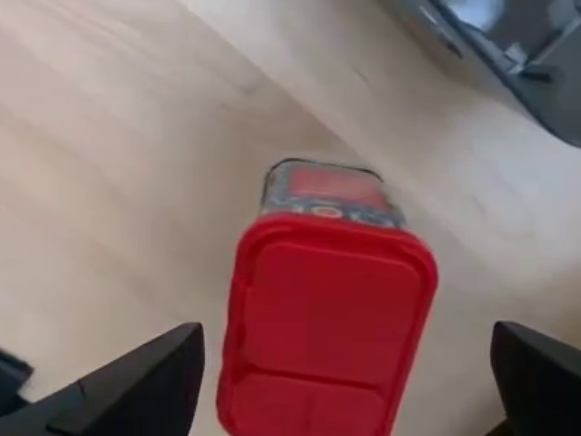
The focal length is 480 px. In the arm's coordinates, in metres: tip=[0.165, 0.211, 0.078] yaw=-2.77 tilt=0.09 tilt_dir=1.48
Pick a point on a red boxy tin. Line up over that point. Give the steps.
Red boxy tin: pixel (334, 284)
Where the gripper would land: (350, 330)
Gap right in the picture ~ -0.004 m
Gap up in the picture ~ 0.012 m
Picture right, in the arm's axes = (cos(yaw), sin(yaw)) = (cos(-2.77), sin(-2.77)) = (-0.932, -0.363)
Picture up, in the arm's axes = (-sin(yaw), cos(yaw)) = (0.363, -0.932)
Move = gap right * picture right + gap up * picture up = -0.004 * (-0.932, -0.363) + 0.012 * (0.363, -0.932) = (0.008, -0.010) m
Target = tip + move = (0.165, 0.211) + (0.008, -0.010) = (0.173, 0.201) m
Length of the move = sqrt(0.008**2 + (-0.010)**2) = 0.013 m
Lined up already (within 0.02 m)? 0.013 < 0.02, so yes
